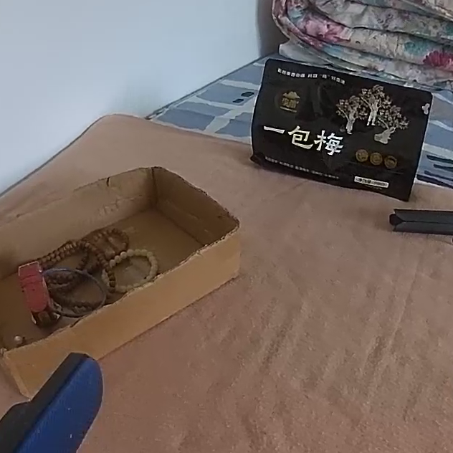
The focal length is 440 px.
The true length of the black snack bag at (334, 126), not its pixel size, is 0.235 m.
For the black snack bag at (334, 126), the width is 0.152 m.
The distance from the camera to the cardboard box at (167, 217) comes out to 0.517 m.
